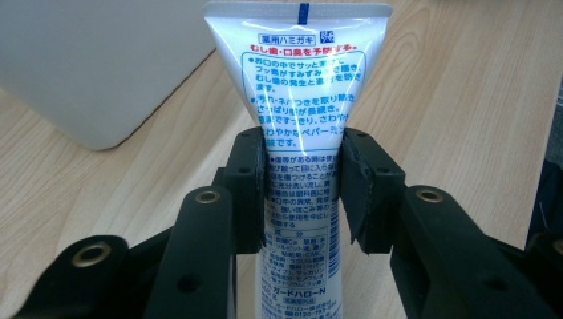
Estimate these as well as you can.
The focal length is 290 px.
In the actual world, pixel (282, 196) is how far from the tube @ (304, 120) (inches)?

Looks like 1.1 in.

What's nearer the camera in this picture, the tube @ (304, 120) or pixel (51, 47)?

The tube @ (304, 120) is in front.

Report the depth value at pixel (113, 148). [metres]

Maybe 0.202 m.

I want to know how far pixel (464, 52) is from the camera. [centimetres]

About 23.8 cm from the camera.

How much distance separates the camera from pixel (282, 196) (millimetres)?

Maybe 102 mm.

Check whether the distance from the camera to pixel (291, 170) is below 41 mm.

No.

